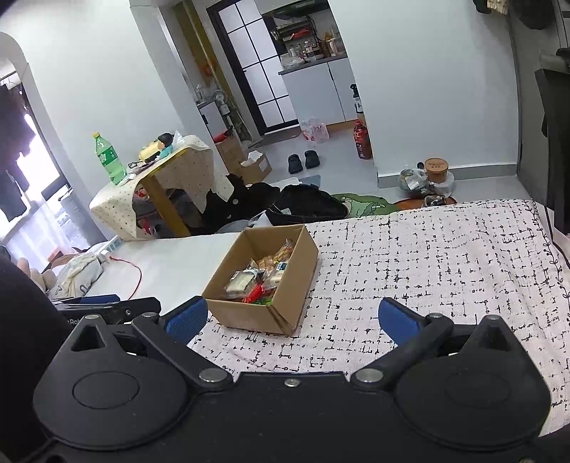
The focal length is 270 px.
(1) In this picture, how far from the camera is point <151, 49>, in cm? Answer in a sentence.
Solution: Seen from the camera, point <151, 49> lies at a depth of 128.5 centimetres.
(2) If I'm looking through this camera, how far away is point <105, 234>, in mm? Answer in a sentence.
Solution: From where the picture was taken, point <105, 234> is about 1674 millimetres away.
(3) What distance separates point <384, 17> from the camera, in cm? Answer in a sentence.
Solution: From the viewpoint of this photo, point <384, 17> is 91.7 centimetres away.
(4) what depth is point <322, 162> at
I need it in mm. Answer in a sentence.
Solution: In camera coordinates, point <322, 162> has a depth of 2093 millimetres.
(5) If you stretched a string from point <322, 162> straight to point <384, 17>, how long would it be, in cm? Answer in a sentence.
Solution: A string stretched from point <322, 162> to point <384, 17> would measure 128.9 centimetres.
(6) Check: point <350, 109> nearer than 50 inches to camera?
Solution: no
